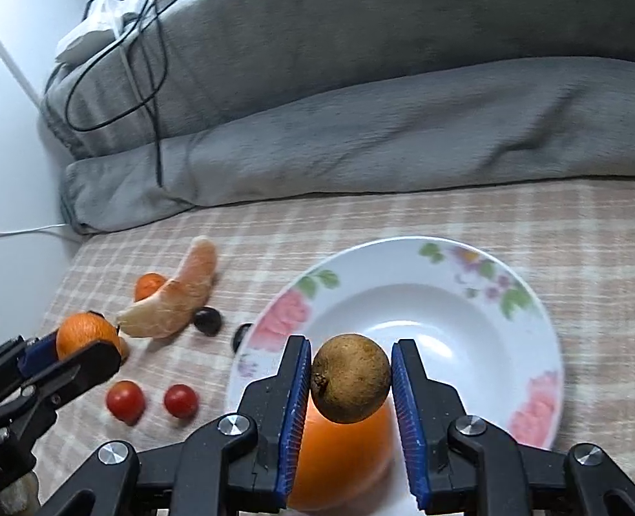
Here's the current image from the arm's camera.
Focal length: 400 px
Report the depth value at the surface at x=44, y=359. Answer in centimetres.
It's about 17.5 centimetres away.

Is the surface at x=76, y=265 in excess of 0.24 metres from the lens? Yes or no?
Yes

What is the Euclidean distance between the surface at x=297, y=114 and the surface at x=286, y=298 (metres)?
I'd say 0.166 metres.

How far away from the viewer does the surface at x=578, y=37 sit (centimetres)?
Estimated at 20.5 centimetres.

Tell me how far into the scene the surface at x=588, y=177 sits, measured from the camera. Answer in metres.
Somewhere near 0.238 metres.

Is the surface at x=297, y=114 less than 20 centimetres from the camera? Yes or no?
No

